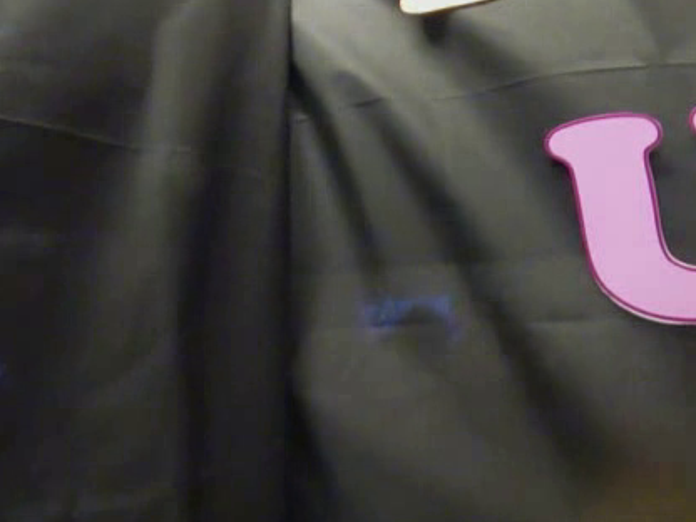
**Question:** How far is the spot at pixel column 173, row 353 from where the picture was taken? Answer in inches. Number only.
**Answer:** 19

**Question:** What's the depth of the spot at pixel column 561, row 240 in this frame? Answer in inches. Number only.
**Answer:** 27

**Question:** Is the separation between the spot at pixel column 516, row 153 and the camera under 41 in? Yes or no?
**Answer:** yes

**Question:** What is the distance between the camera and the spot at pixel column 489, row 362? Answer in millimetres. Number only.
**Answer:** 696

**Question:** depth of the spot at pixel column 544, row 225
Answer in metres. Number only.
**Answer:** 0.69

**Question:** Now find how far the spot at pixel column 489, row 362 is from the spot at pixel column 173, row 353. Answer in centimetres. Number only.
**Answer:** 42

